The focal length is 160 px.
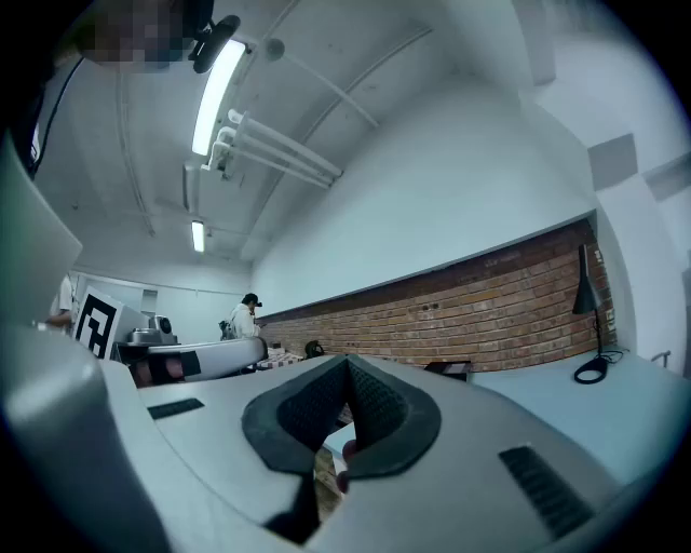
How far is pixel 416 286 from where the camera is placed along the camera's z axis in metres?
1.099

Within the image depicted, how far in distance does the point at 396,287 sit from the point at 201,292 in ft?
14.714

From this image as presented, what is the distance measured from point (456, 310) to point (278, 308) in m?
2.453

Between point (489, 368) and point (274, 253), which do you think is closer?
point (489, 368)

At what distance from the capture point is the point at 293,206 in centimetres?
255.1

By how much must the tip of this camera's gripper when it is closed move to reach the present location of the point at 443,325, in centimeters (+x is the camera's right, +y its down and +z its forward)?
(59.5, 26.3, 82.0)

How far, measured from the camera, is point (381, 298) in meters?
1.295

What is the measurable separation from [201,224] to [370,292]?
298.0 cm

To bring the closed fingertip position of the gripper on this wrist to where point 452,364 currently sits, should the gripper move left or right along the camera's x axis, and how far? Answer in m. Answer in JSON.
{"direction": "right", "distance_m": 0.612}

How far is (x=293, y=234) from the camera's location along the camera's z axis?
2401mm

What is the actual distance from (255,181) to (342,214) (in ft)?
5.341

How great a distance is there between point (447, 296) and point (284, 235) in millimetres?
2573

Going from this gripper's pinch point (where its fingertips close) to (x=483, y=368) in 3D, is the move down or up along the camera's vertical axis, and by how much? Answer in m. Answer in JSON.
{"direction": "down", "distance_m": 0.483}

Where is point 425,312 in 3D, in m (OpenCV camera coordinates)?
(0.509, 0.249, 1.024)

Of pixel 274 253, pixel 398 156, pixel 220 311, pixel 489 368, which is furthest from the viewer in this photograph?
pixel 220 311

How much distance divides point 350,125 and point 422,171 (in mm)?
1080

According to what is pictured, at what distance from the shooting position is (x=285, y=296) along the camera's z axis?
7.628 ft

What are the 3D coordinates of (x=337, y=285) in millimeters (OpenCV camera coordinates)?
(-117, 93, 1502)

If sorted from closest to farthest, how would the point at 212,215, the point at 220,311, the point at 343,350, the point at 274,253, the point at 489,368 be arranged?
the point at 489,368 → the point at 343,350 → the point at 212,215 → the point at 274,253 → the point at 220,311

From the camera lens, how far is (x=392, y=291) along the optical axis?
48.54 inches

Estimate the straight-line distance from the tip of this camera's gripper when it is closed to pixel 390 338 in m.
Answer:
1.202

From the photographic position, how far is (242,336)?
1.574 m

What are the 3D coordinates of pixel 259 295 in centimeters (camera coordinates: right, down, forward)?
(-204.6, 44.7, 340.2)

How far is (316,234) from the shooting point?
1.885 metres

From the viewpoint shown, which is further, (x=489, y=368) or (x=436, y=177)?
(x=436, y=177)

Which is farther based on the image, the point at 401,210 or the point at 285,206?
the point at 285,206

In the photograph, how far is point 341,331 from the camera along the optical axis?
1576 mm
